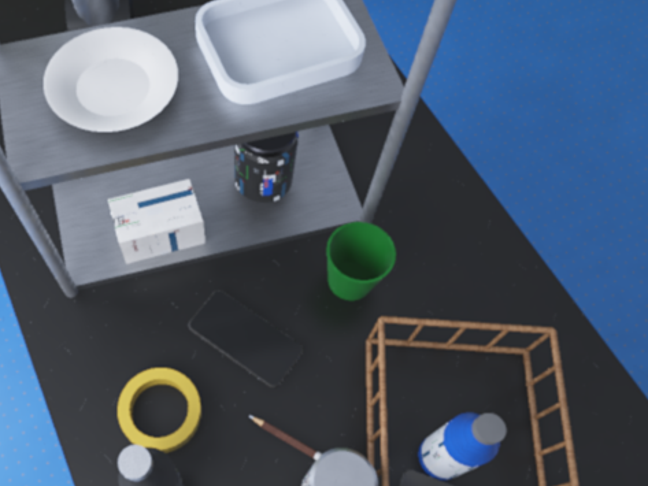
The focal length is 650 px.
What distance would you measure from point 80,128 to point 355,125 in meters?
0.503

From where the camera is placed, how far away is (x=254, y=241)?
92.8cm

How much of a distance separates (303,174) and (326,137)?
0.259 feet

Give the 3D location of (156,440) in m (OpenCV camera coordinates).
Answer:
(-0.206, 0.245, 0.770)

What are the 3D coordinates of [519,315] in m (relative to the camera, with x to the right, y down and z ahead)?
(0.267, 0.102, 0.940)

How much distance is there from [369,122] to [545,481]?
0.579m

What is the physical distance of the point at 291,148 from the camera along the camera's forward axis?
877 millimetres

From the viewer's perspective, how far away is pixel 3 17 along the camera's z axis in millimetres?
1094

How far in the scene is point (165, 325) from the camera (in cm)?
86.7

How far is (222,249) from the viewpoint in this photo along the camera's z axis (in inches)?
36.05

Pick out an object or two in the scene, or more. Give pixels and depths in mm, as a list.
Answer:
- box (158,221): 852 mm
- bottle (462,445): 705 mm

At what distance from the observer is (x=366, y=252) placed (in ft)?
3.013

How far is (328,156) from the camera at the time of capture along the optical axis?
101.2 cm

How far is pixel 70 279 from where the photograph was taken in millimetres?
833
